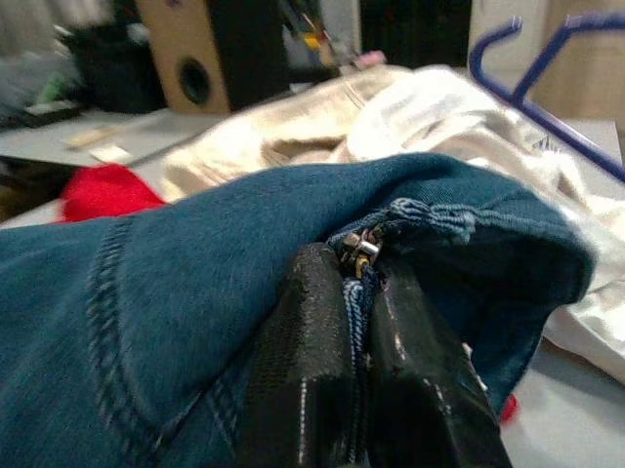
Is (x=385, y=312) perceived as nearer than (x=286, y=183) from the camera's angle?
Yes

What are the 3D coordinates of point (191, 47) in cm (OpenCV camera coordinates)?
(-27.9, -41.8, 88.8)

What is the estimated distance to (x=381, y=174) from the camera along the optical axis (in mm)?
104

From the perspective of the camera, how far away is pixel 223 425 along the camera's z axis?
8.1 cm

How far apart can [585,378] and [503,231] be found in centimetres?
20.0

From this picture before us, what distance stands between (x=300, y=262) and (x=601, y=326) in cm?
23.9

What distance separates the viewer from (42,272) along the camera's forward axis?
10.7 centimetres

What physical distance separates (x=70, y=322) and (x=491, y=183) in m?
0.11

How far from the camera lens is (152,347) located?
0.08 m

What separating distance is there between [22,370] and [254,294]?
58 mm

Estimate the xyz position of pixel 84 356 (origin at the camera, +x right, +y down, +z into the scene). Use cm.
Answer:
(-5.1, 2.7, 8.6)

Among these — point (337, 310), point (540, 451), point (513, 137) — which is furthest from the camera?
point (513, 137)

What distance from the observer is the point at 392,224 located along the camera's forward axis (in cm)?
8.7

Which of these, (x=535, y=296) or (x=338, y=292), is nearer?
(x=338, y=292)

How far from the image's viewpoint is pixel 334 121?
16.26 inches

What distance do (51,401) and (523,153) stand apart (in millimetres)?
352

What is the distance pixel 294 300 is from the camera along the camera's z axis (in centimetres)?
6.8

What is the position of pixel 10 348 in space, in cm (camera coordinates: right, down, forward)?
(-7.6, 2.9, 9.8)

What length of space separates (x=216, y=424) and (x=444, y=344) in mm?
50

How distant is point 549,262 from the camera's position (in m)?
0.10

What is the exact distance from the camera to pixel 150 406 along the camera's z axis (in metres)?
0.08

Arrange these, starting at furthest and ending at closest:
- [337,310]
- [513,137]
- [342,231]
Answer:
1. [513,137]
2. [342,231]
3. [337,310]
